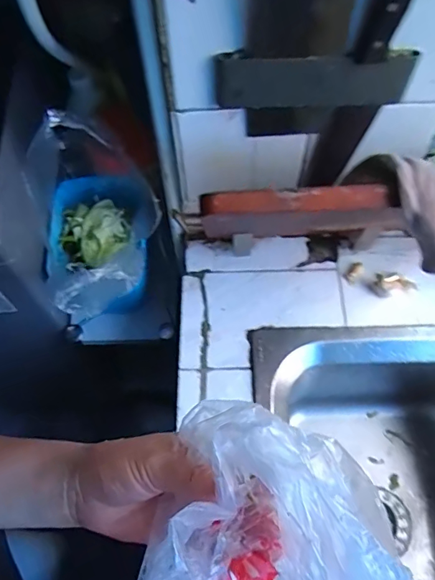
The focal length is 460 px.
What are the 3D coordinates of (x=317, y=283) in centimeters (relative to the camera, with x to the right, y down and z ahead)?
(14.5, -0.7, 66.9)

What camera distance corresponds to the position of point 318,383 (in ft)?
2.206

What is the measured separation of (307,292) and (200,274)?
0.157 metres

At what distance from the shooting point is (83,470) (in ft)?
0.948

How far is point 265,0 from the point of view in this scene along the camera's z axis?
0.413 meters

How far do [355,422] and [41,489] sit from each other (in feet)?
1.960

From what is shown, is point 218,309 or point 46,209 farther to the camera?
point 46,209

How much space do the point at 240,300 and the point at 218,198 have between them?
238 millimetres

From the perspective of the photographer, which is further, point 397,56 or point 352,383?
point 352,383

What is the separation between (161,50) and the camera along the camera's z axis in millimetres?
464

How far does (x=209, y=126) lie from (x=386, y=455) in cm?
58.4

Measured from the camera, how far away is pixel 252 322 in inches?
25.34

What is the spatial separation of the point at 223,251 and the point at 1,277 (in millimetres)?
312

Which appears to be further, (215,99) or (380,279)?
(380,279)

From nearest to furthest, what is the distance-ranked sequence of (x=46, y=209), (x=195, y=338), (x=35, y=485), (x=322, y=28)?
(x=35, y=485), (x=322, y=28), (x=195, y=338), (x=46, y=209)

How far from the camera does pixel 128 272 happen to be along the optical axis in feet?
1.694

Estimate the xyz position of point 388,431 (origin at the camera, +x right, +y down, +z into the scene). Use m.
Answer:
(0.290, 0.242, 0.760)

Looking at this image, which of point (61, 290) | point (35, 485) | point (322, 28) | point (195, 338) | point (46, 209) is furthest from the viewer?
point (46, 209)

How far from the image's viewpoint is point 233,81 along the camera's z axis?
46.9cm

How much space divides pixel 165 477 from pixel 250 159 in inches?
16.78

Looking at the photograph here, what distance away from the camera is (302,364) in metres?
0.623

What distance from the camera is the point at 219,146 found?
0.566 m

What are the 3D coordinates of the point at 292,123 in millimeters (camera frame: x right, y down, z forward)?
(85, -185, 536)
